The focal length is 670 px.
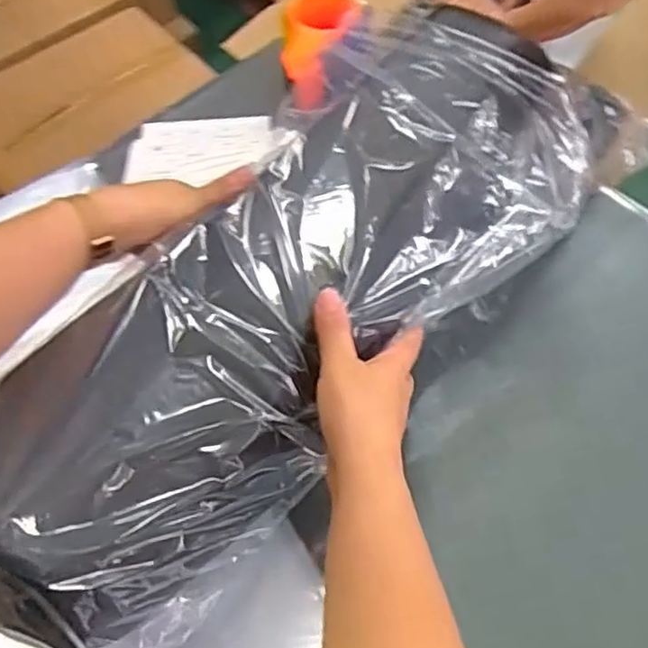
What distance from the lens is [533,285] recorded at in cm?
68.8

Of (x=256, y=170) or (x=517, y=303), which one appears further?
(x=517, y=303)

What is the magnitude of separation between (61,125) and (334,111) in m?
0.810

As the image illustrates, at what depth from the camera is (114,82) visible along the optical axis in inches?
45.58

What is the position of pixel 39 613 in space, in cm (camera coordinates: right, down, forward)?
(-15.4, 15.7, 36.4)

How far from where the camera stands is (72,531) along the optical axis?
0.372m

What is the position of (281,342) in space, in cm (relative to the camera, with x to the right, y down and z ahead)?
(-2.7, 1.2, 44.4)

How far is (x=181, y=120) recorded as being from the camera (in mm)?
785

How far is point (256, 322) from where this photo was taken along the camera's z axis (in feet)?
1.459

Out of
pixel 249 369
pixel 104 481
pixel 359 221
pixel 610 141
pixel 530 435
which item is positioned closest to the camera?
pixel 104 481

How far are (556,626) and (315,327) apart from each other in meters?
0.295

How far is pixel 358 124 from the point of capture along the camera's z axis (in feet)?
1.666

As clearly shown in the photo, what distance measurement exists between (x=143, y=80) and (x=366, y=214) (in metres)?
0.824

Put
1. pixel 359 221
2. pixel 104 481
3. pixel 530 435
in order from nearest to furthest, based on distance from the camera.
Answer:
1. pixel 104 481
2. pixel 359 221
3. pixel 530 435

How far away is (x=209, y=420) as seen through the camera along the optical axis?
0.412 m

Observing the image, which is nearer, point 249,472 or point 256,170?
point 249,472

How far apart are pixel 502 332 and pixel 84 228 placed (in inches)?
15.44

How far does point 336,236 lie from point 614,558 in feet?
1.040

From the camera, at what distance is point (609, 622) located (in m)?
0.482

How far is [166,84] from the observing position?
3.853 feet

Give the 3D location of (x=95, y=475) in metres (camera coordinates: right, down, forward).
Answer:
(-0.131, 0.087, 0.388)

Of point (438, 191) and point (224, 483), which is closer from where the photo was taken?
point (224, 483)

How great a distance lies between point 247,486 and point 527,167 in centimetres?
34.0
